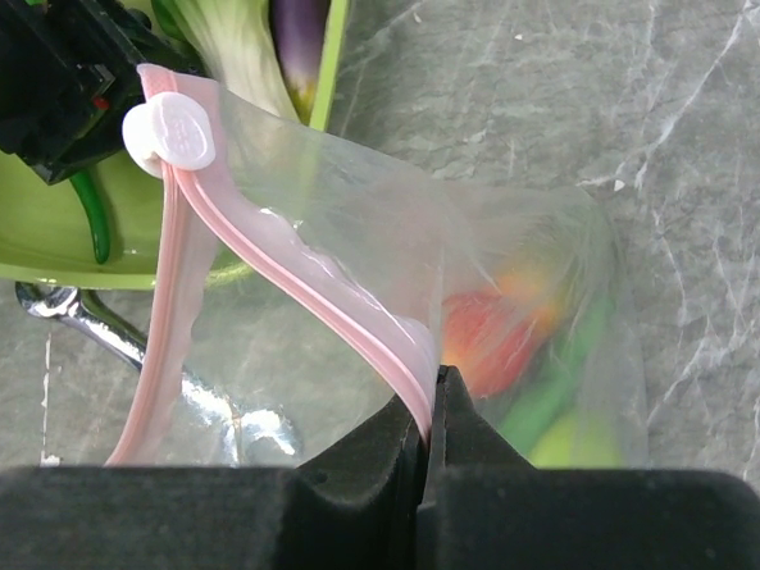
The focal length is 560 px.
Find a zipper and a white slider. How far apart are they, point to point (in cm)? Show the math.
Zipper: at (287, 263), depth ~ 13.3 cm
White slider: at (169, 135), depth ~ 11.7 cm
Offset in the image plane ~ 3.3 cm
Depth offset = 13.3 - 11.7 = 1.6 cm
Distance = sqrt(offset in the image plane**2 + depth offset**2) = sqrt(3.3**2 + 1.6**2) = 3.7 cm
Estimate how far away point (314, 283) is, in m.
0.14
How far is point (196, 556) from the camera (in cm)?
3.0
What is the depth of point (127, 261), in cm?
38.1
